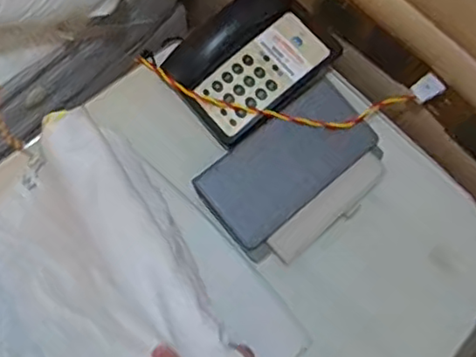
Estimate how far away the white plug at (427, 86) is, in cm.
86.0
